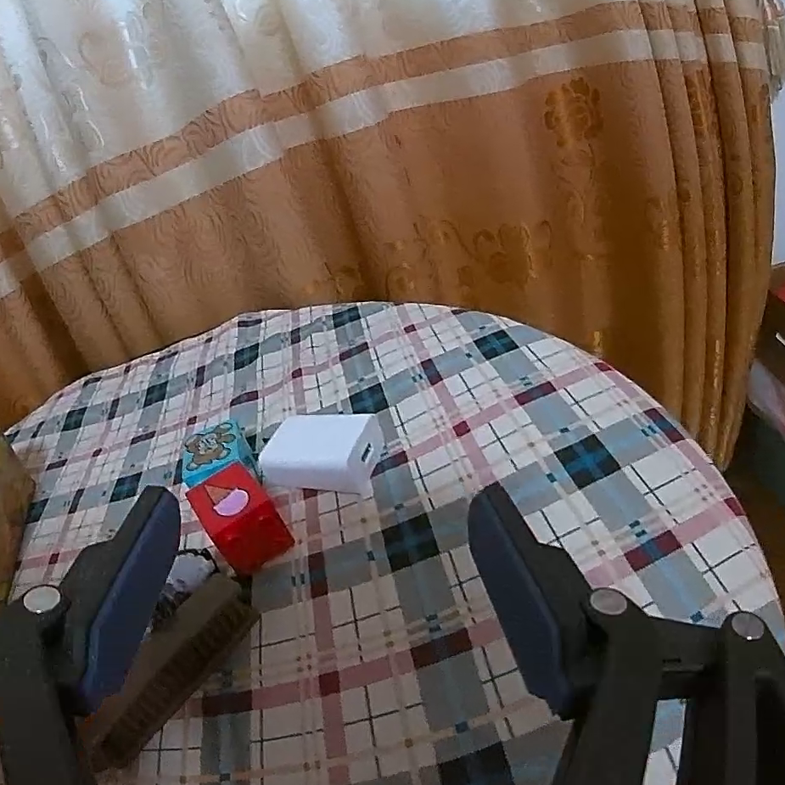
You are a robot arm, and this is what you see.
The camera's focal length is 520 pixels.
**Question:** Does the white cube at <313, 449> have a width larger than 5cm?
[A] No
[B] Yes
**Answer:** [A]

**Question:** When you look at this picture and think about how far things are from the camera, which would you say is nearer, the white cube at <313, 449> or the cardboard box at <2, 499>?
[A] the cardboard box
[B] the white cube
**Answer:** [B]

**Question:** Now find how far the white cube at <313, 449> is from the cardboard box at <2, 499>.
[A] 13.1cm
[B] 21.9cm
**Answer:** [B]

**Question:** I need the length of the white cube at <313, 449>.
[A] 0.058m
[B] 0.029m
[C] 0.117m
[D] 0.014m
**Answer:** [A]

